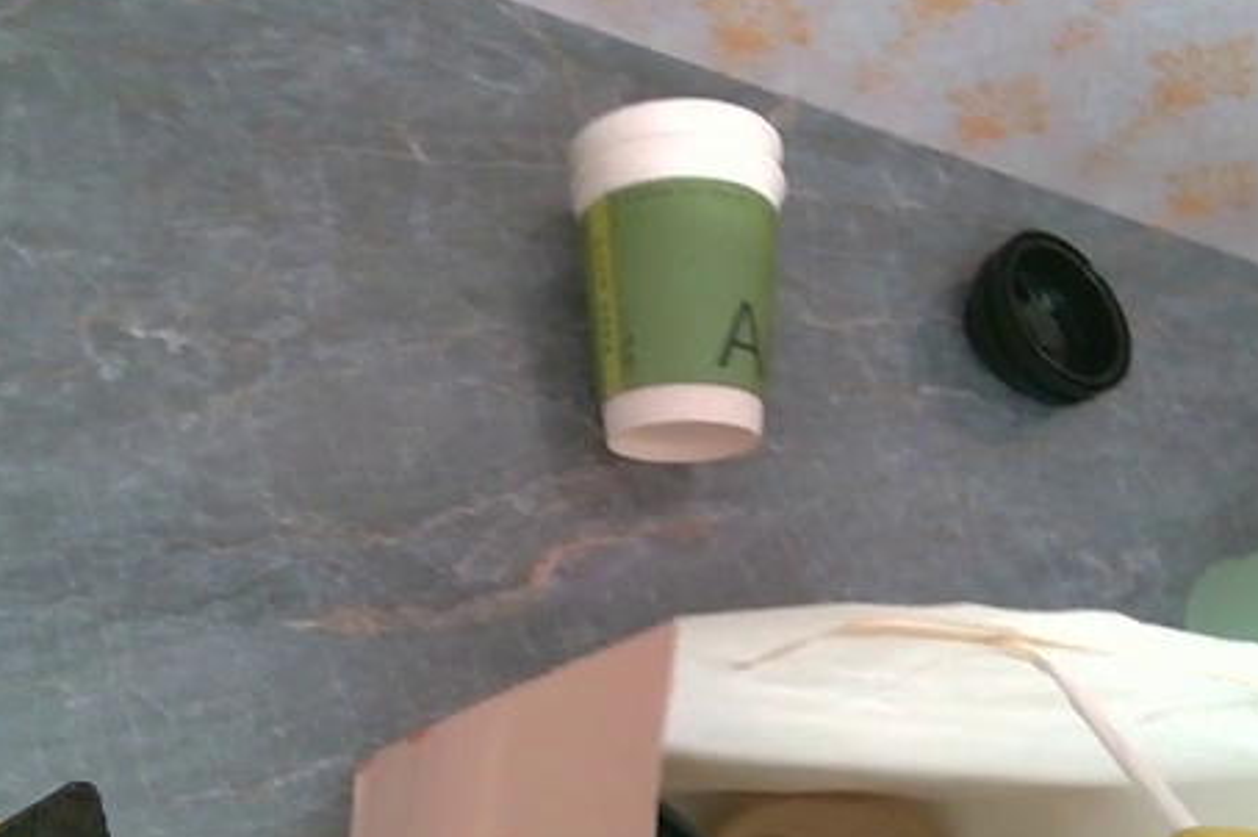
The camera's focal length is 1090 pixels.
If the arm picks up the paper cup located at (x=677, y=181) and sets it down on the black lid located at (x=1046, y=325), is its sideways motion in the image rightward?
yes

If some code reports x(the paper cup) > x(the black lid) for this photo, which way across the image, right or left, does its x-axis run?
left

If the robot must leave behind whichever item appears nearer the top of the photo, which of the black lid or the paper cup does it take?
the black lid

